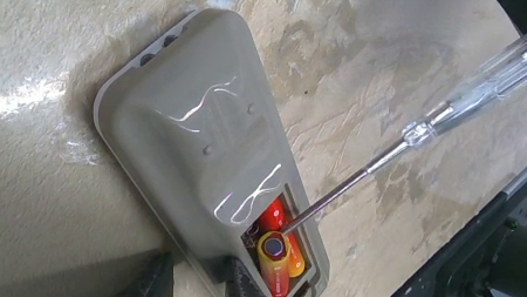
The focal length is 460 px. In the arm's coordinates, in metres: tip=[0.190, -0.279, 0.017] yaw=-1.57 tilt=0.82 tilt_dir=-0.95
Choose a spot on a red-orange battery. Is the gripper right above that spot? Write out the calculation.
Red-orange battery: at (274, 248)
Where the gripper would land: (197, 265)
Error right in the picture: about 0.025 m
Error up in the picture: about 0.002 m
Picture right, in the arm's axes = (cos(yaw), sin(yaw)) = (cos(-1.57), sin(-1.57)) = (0.001, -1.000)
Picture up, in the arm's axes = (-sin(yaw), cos(yaw)) = (1.000, 0.001)
Move = error right * picture right + error up * picture up = 0.025 * (0.001, -1.000) + 0.002 * (1.000, 0.001) = (0.002, -0.025) m
Goal = tip + move = (0.190, -0.279) + (0.002, -0.025) = (0.192, -0.304) m
Length of the move = sqrt(0.002^2 + (-0.025)^2) = 0.025 m
Lined up (within 0.02 m)? 0.025 >= 0.02, so no
